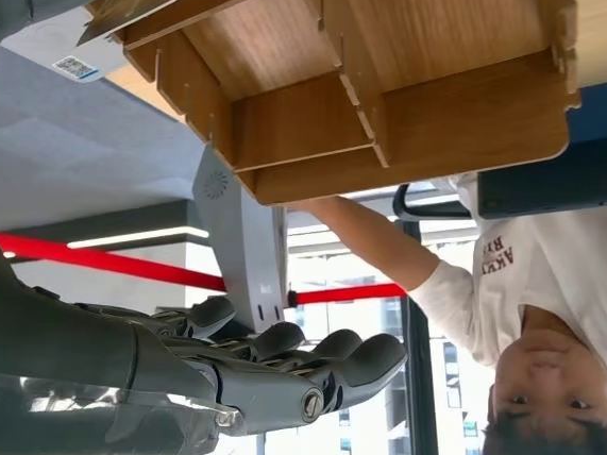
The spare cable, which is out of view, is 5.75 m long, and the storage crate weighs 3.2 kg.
**Question:** Between the point at (583, 117) and the tray at pixel (386, 118), which is at greater depth?
**Answer:** The point at (583, 117), it's more distant.

**Question:** Tell me the distance between the camera and the point at (260, 100).
**Answer:** Looks like 313 mm.

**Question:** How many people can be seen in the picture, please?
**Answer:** One person.

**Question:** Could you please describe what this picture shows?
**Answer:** An upside-down indoor view shows a grey robotic hand near a wooden compartment box, with a person in a white top and bright windows behind.

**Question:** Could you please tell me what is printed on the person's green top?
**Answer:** The top is white, with dark lettering.

**Question:** How far back from the lens is the point at (459, 57)?
**Answer:** The point at (459, 57) sits about 276 mm away.

**Question:** Depth reading at the point at (358, 123)?
**Answer:** About 278 mm from the camera.

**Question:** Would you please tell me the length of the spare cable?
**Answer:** The spare cable is 5.75 m long.

